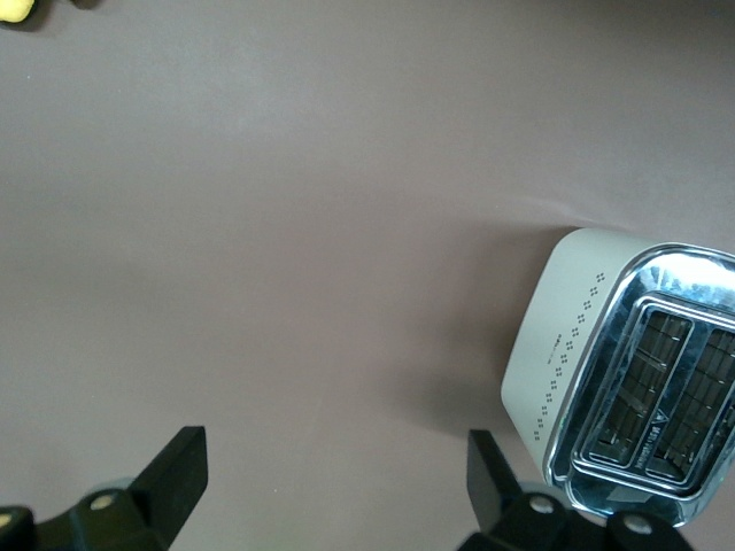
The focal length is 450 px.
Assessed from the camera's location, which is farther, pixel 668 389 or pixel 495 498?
pixel 668 389

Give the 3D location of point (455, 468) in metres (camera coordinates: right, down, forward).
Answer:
(0.112, 0.254, 0.585)

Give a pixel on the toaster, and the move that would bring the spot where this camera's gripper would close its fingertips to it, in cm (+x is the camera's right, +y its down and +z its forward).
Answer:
[625, 367], offset (22.3, 1.6, 20.4)

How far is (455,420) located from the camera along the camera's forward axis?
572 millimetres

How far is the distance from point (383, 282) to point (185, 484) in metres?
0.417

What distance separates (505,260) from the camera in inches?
20.90

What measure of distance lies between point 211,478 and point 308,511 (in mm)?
139

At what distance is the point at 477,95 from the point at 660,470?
1.354ft

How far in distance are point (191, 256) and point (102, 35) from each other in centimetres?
26.5

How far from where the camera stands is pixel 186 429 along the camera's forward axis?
0.146m

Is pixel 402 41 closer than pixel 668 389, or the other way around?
pixel 668 389

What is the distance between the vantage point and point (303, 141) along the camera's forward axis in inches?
20.18

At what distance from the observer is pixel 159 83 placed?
1.655 feet

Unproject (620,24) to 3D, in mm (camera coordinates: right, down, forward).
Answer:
(272, -275, 479)

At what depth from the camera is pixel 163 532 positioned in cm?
12.7

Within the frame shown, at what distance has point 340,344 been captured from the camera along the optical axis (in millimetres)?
557

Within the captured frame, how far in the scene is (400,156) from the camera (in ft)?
1.680

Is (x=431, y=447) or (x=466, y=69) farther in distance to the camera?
(x=431, y=447)
